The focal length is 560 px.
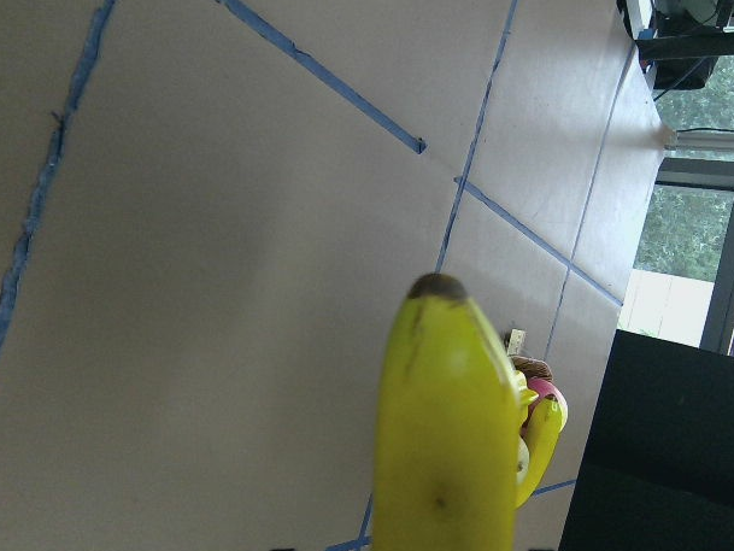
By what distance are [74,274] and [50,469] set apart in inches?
4.40

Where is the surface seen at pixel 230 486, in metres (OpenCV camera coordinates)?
(-0.103, 0.160, 0.427)

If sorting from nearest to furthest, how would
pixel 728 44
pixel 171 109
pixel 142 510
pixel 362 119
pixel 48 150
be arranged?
pixel 48 150 < pixel 171 109 < pixel 142 510 < pixel 362 119 < pixel 728 44

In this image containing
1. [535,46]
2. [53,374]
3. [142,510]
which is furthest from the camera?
[535,46]

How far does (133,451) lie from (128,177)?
171 mm

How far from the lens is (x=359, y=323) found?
51.3 cm

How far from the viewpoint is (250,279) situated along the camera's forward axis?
40.4 centimetres

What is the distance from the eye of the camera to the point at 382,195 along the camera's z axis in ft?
1.653

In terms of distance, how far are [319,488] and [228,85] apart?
13.95 inches

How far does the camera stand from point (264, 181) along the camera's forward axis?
39.6 cm

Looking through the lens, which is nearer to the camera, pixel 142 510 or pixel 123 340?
pixel 123 340

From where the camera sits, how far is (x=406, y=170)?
1.718 feet

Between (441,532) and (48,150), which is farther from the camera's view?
(48,150)

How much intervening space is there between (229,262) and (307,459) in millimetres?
205

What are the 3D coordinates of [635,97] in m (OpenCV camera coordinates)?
(0.501, -0.333, 1.036)

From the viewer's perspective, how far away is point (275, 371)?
0.441m

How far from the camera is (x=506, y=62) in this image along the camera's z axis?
2.068 ft

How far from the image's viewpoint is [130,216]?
325 mm

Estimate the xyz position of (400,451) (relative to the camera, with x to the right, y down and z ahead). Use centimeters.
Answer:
(0.8, 3.9, 12.5)

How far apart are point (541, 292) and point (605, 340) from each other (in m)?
0.433

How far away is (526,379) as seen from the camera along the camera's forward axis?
31.15 inches

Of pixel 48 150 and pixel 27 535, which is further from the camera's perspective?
pixel 27 535
